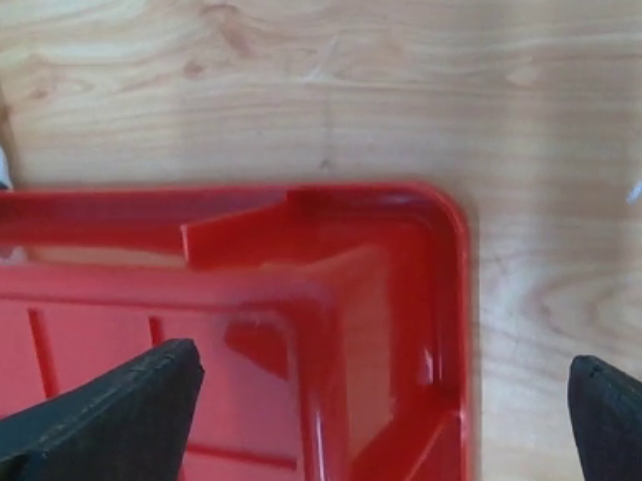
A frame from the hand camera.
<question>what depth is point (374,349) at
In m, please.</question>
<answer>Maybe 0.168 metres.</answer>
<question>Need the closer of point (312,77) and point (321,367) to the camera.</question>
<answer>Point (321,367) is closer to the camera.</answer>
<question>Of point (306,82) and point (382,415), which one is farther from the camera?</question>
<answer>That would be point (306,82).</answer>
